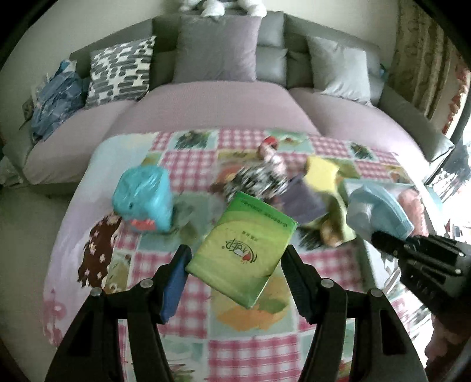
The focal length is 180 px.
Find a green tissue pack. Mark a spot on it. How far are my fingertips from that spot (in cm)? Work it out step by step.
Where the fingertips would meet: at (234, 249), depth ≈ 13.1 cm
Green tissue pack: at (239, 255), depth ≈ 10.2 cm
Forward = object depth - fingertip depth = 10.2 - 13.1 = -2.9 cm
Right of the fingertips ≈ 0.3 cm
Down from the fingertips ≈ -0.4 cm
Distance = √(forward² + right² + down²) = √((-2.9)² + 0.3² + (-0.4)²) = 2.9 cm
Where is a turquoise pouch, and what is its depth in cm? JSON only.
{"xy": [143, 199], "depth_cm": 21.5}
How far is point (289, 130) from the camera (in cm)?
49.1
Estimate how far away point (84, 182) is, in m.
0.335
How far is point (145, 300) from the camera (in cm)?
6.3
